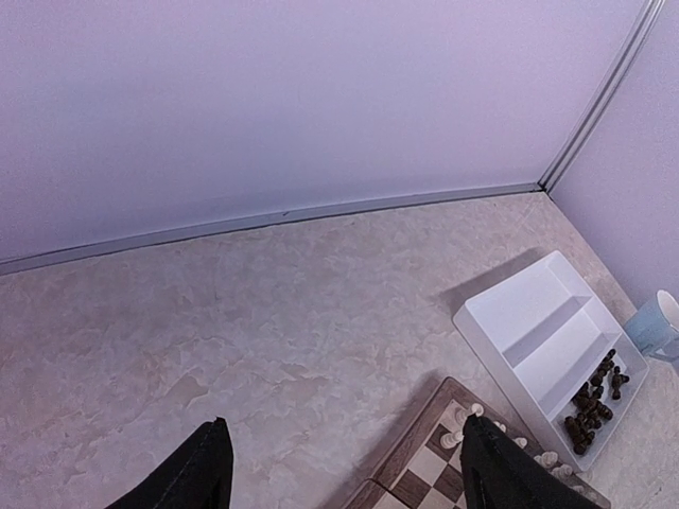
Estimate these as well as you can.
i need the depth for the point at (156, 45)
Measure in meters. Format: JSON Answer: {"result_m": 0.282}
I'd like to know how much farther the point at (627, 345) is than the point at (132, 14) from where the camera is. Measure in meters. Format: JSON Answer: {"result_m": 0.227}
Is the distance from the camera to the point at (494, 293) smaller than the distance from the camera to the point at (97, 27)? Format: JSON Answer: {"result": false}
is the point at (203, 391) further away than 0.7 m from cam
Format: JSON Answer: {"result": false}
What's the distance from my viewpoint to the point at (104, 95)? Measure in meters. Format: JSON Answer: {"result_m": 0.294}
How far does the point at (132, 14) sit from the point at (156, 45)? Measure in meters. Format: JSON Answer: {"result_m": 0.041}
Estimate how far the point at (627, 345) lies from the point at (97, 27) in the physical scene. Measure in meters. Format: JSON Answer: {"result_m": 0.801}
Now find how far the point at (203, 391) is from the point at (494, 293). Measure in meters. Format: JSON Answer: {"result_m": 0.403}
